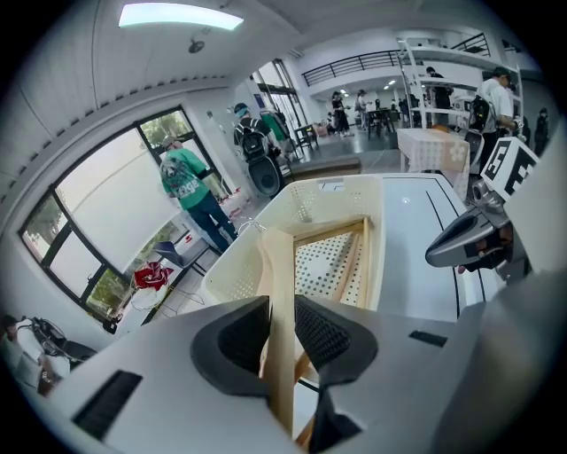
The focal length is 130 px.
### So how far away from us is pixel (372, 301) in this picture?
~104 mm.

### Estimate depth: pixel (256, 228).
~298 mm.

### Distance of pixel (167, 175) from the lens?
~1079 mm.

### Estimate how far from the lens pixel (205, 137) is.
~2094 mm.

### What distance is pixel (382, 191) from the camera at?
~205 mm.

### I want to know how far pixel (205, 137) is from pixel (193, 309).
~2905 mm.

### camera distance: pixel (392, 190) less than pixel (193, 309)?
Yep.

